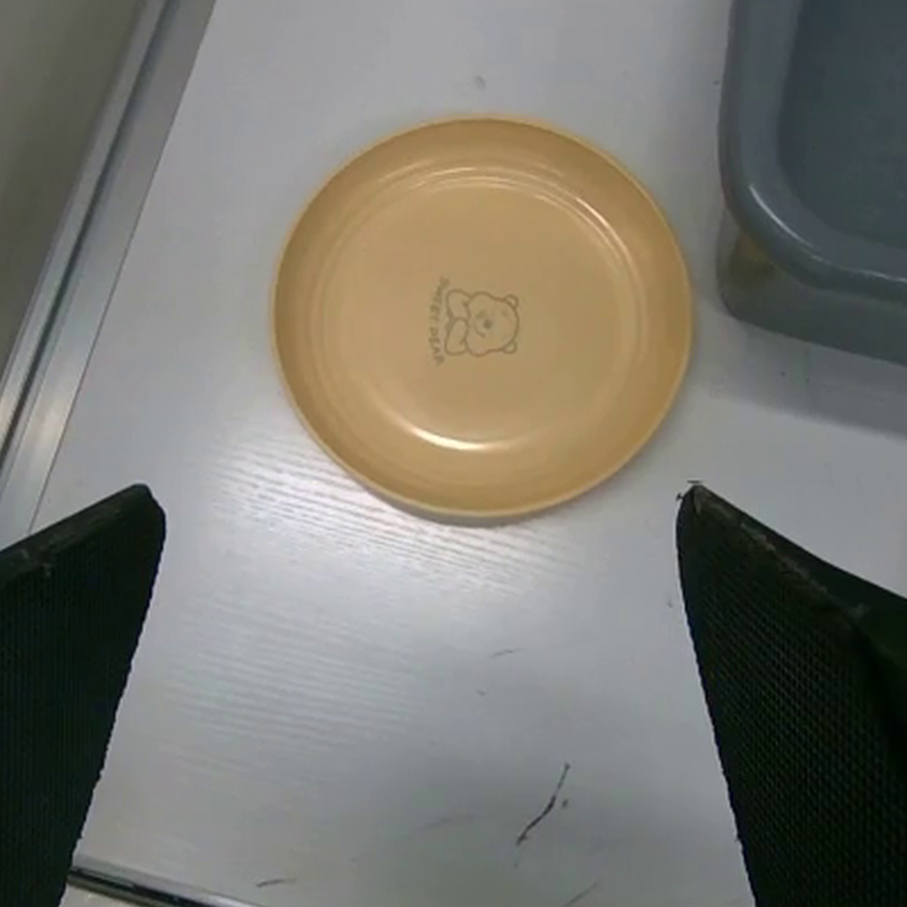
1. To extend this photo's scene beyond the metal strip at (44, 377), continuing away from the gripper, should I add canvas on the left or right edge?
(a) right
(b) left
b
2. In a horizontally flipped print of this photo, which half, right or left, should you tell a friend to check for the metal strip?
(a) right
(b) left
a
